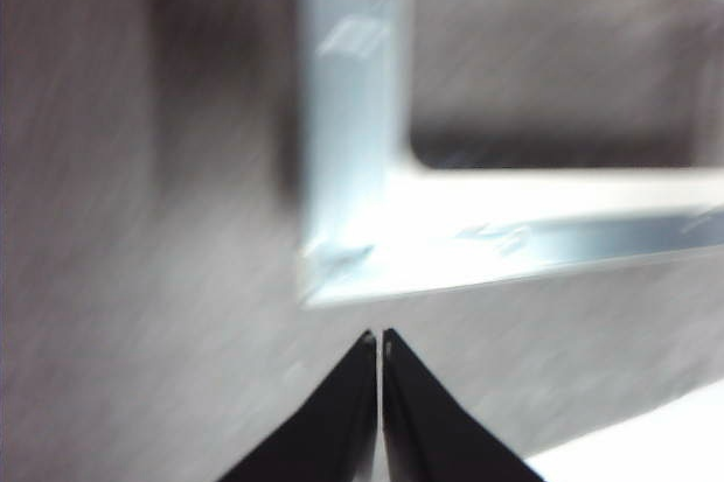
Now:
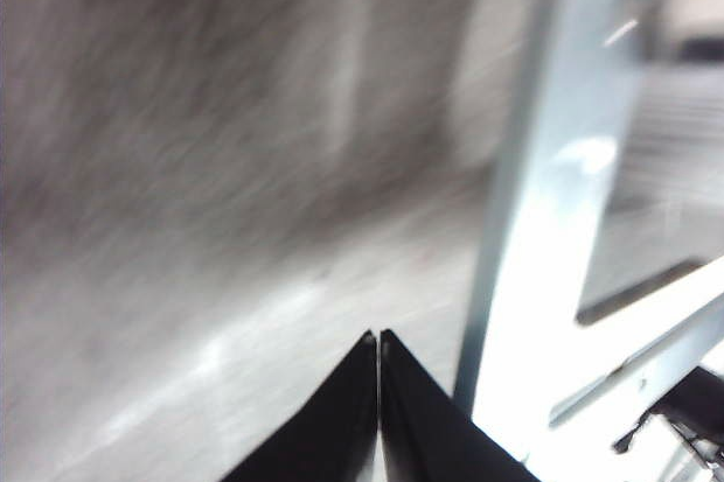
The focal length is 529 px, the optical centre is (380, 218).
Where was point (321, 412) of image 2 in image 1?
on the gripper
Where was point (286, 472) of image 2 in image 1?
on the gripper
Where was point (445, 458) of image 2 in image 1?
on the gripper
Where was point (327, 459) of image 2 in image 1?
on the gripper
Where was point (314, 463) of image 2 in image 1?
on the gripper
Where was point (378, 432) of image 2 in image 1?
on the gripper
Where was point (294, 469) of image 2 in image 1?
on the gripper
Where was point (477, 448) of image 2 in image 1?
on the gripper
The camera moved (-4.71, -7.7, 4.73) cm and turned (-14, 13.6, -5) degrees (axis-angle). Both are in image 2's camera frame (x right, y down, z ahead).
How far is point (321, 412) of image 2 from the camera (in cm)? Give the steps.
Match in image 1: it moves with the camera, so can't triangulate
Estimated depth: about 8.4 cm
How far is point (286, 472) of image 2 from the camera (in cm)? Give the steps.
Match in image 1: it moves with the camera, so can't triangulate
Estimated depth: about 7.0 cm
